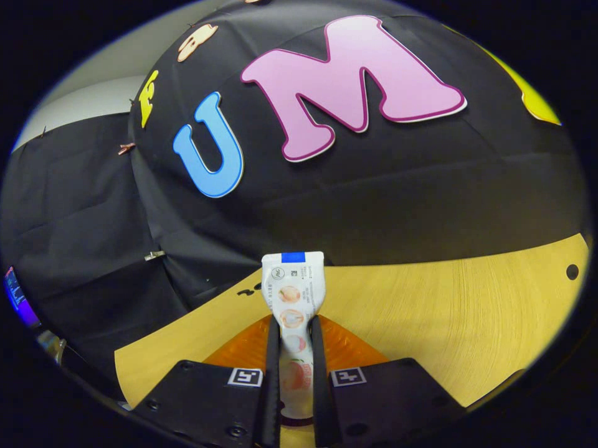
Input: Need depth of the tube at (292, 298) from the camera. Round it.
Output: Approximately 12 cm.
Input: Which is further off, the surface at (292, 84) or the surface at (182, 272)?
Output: The surface at (182, 272) sits farther back.
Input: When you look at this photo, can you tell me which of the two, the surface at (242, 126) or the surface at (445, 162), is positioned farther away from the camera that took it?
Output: The surface at (242, 126) is farther.
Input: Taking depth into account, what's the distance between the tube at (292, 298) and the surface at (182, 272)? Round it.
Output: Straight line: 102 cm.
